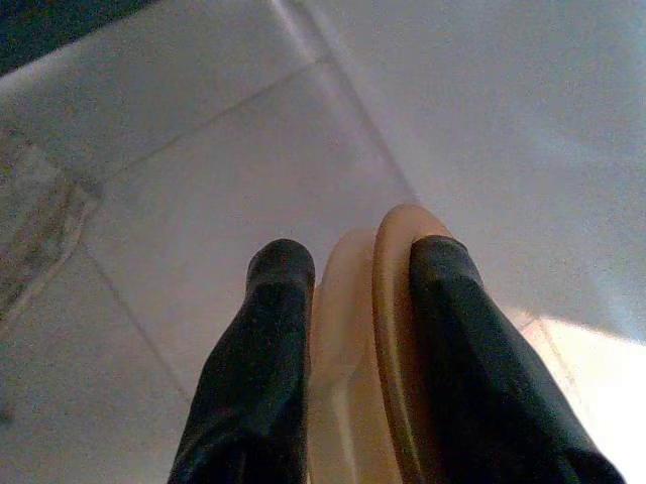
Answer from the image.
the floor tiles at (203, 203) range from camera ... 27.4 inches
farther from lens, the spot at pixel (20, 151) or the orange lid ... the spot at pixel (20, 151)
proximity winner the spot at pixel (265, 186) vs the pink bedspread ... no pink bedspread in this image
